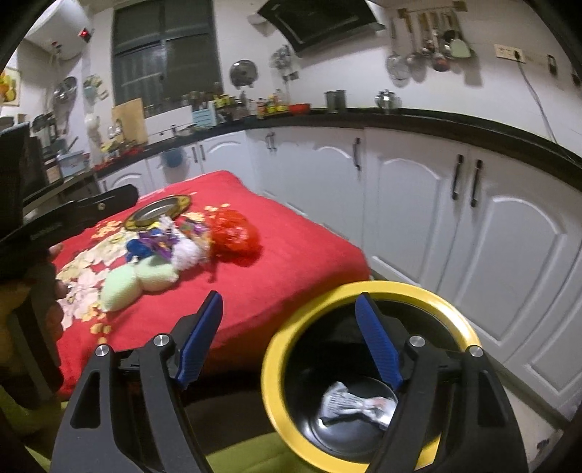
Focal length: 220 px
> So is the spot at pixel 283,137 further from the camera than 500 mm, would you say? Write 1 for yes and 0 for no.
1
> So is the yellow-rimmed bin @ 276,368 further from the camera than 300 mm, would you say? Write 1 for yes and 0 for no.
0
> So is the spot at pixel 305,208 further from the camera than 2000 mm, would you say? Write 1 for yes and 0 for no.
0
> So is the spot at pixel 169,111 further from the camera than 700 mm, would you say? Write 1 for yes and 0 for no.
1
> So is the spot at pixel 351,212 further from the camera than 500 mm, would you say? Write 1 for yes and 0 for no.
1
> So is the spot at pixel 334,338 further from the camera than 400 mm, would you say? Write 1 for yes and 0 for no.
0
